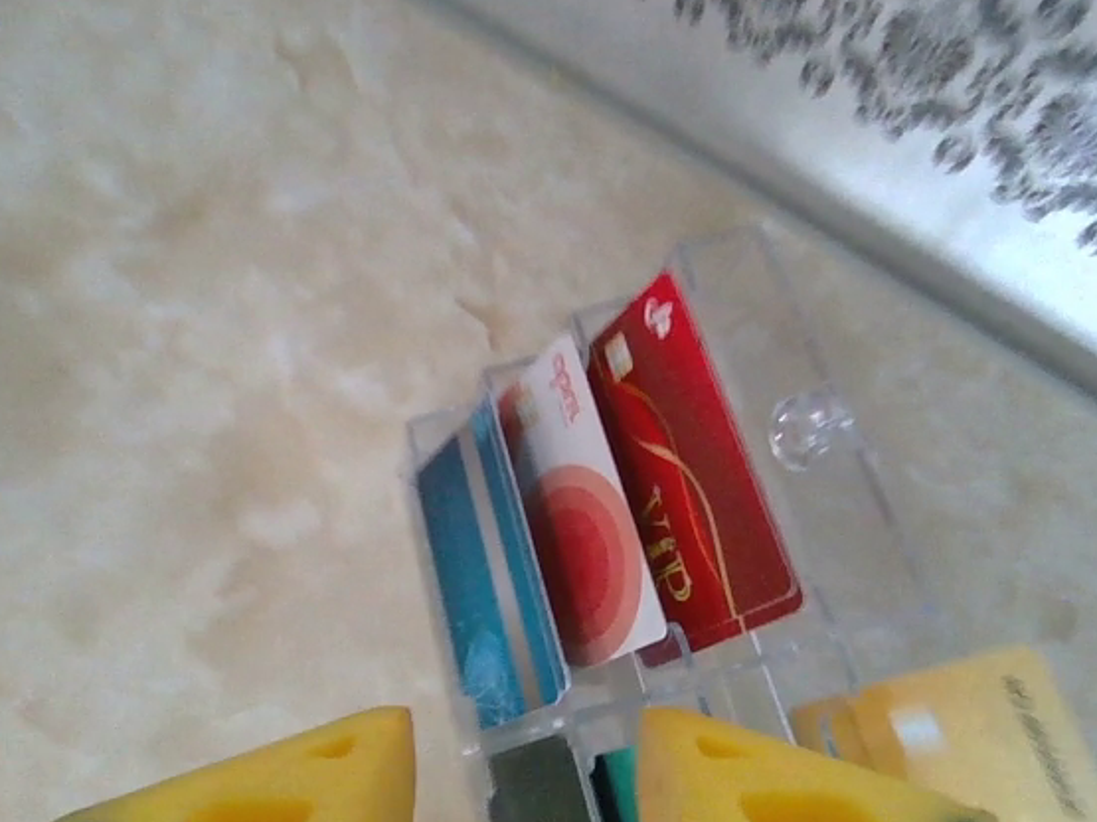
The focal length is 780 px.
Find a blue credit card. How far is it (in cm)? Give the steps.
Location: (512, 670)
Edges: (448, 441), (524, 711)
Apparent size = sqrt((524 - 448)^2 + (711 - 441)^2) = 280 px
True size ≈ 8.3 cm
Depth = focal length * true size / apparent size = 780 * 8.3 / 280 = 23.1 cm
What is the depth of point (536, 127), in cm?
33.7
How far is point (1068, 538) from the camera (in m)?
0.274
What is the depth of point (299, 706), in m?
0.238
